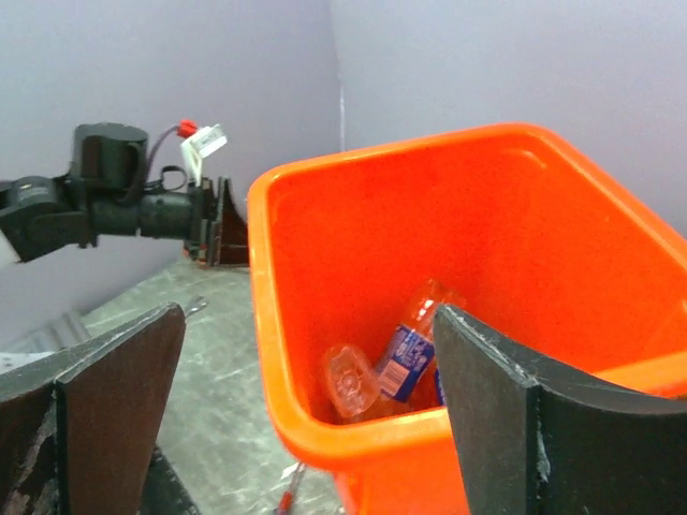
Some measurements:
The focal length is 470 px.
- less depth (the surface at <342, 377> vs the surface at <394, 456>): the surface at <394, 456>
- z offset the surface at <165, 423> from the surface at <496, 203>: 177 mm
- the surface at <534, 160> distance from viewpoint: 456 mm
- the surface at <236, 471> or the surface at <147, 205> nearer camera: the surface at <147, 205>
- line length the surface at <236, 471> to the surface at <534, 160>: 530 mm
